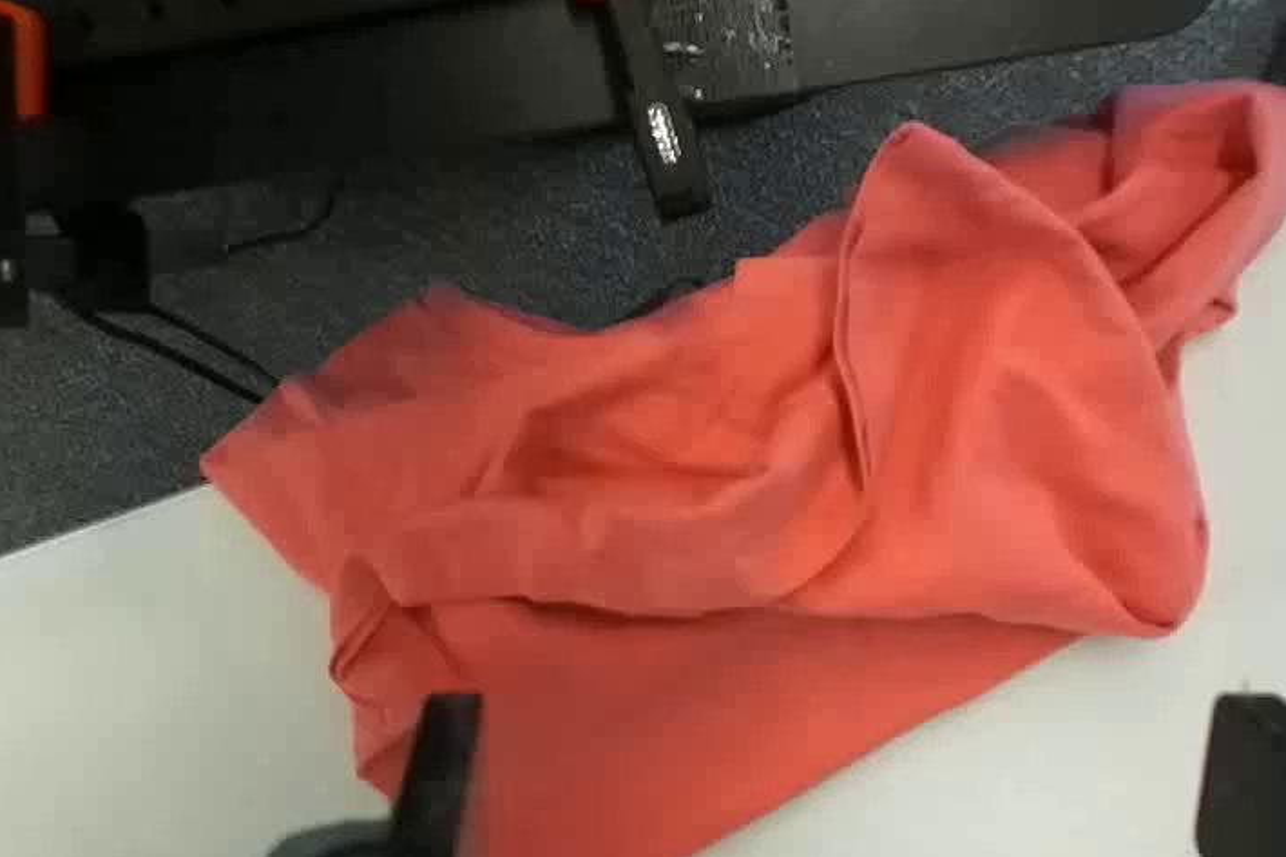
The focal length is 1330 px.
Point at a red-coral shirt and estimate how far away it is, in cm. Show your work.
Position in the image: (723, 526)
Opposite edges: (340, 685), (1278, 229)
Size in the image = √((1278 − 340)² + (685 − 229)²) = 1043 px
Actual size ≈ 38.7 cm
Distance from the camera = focal length × actual size ÷ size in the image = 1330 × 38.7 ÷ 1043 = 49.3 cm
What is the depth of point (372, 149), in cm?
46.8
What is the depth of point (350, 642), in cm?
52.9
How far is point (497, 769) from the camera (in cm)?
57.3
